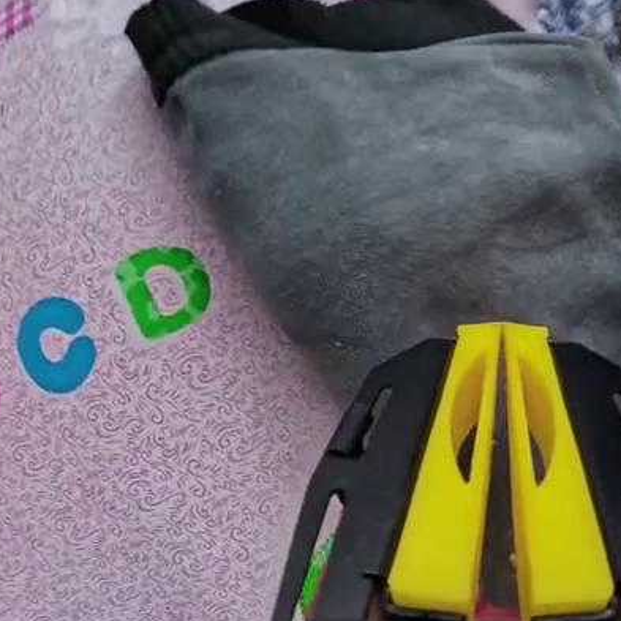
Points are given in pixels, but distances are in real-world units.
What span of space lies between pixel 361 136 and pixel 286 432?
0.174m

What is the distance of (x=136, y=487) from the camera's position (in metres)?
0.241

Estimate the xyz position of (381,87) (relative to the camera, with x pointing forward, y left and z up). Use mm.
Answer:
(248, -34, 132)

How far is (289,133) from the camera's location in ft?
0.724

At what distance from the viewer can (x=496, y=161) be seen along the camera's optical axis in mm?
247

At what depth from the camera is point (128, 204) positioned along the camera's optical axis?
9.81 inches

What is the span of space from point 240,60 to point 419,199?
4.73 inches

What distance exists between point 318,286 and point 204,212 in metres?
0.094

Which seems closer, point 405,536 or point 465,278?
point 405,536

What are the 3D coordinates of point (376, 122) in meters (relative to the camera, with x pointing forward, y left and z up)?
(0.240, -0.032, 0.106)

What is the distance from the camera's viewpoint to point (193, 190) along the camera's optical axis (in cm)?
26.0

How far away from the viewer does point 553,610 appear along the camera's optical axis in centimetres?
5.0

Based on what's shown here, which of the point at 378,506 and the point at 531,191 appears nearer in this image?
the point at 378,506

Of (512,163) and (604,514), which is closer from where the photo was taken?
(604,514)

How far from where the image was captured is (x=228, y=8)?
258 mm

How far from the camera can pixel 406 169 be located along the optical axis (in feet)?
0.755

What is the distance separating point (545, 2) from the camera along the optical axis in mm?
359

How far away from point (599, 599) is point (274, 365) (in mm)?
231

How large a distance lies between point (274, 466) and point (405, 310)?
0.405ft

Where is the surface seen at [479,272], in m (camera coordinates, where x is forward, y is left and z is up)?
(0.233, -0.092, 0.022)

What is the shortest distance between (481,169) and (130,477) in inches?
10.52
